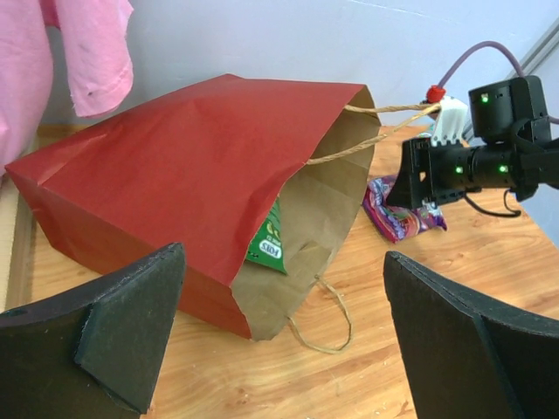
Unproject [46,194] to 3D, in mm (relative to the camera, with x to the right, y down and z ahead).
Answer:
(-213, -16, 302)

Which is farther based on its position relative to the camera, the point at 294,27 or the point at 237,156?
the point at 294,27

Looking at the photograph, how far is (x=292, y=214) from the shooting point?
508 millimetres

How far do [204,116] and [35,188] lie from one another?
0.551 feet

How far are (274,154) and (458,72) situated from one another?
62.2 centimetres

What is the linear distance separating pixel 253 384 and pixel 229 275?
19.4 centimetres

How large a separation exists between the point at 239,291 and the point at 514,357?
378 millimetres

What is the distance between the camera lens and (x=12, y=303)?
312mm

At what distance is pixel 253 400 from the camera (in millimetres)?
356

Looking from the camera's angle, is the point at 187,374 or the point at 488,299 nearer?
the point at 488,299

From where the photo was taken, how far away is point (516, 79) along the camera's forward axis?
36.9 cm

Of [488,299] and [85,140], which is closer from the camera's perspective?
[488,299]

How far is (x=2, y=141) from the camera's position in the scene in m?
0.311

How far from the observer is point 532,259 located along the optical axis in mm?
636

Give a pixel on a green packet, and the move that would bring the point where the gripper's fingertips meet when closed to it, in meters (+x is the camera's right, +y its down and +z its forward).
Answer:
(266, 249), offset (-0.023, 0.029, 0.295)

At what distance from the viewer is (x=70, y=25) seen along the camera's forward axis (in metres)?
0.271

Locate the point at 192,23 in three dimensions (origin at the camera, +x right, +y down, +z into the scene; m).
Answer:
(-0.124, -0.255, 0.455)

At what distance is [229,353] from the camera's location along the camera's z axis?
1.236ft
